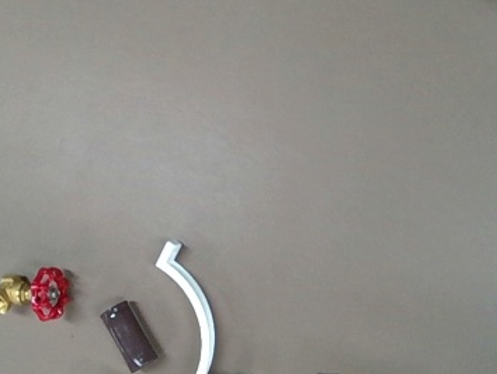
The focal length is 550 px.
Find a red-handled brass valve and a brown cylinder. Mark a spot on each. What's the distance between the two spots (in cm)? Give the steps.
Red-handled brass valve: at (34, 294), depth ≈ 50.2 cm
Brown cylinder: at (131, 336), depth ≈ 50.1 cm
Gap in the image plane ≈ 9.8 cm
Depth gap = 50.2 − 50.1 = 0.1 cm
Straight-line distance = √(gap in the image plane² + depth gap²) = √(9.8² + 0.1²) = 9.8 cm
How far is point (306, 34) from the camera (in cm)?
50.2
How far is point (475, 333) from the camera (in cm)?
45.2
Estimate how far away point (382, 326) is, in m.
0.470
